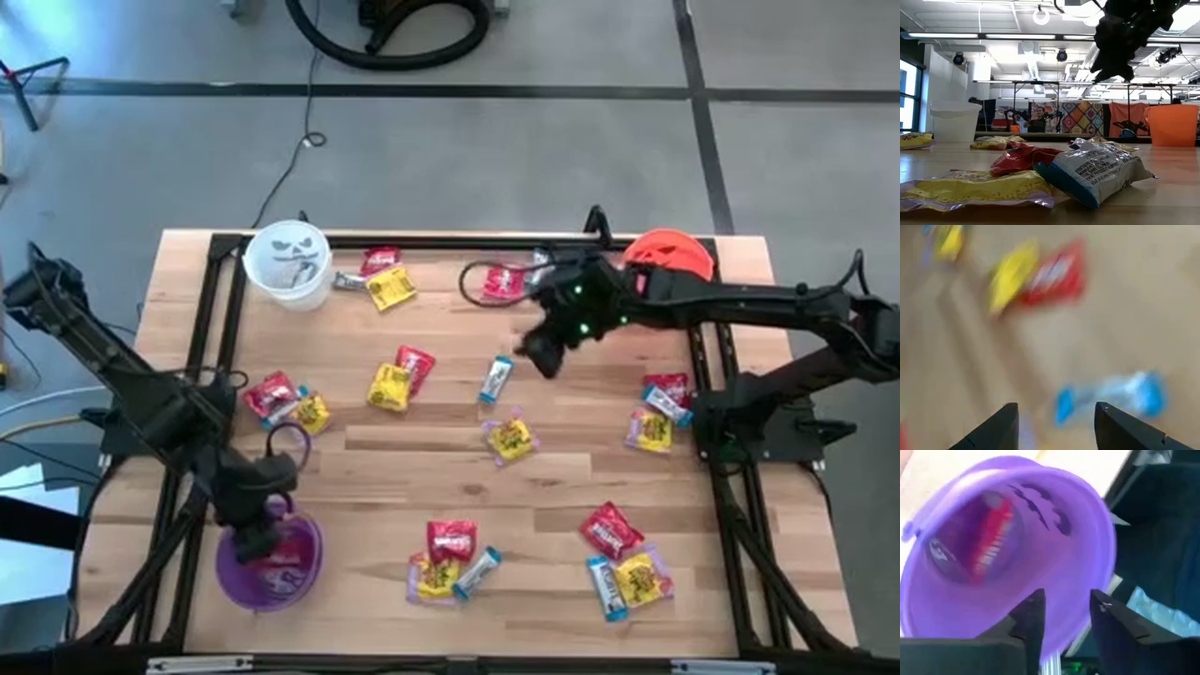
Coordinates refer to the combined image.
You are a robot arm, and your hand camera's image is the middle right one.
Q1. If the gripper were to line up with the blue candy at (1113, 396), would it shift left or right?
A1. I'd say right.

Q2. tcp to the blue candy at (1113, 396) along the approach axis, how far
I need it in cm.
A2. Something like 11.6 cm.

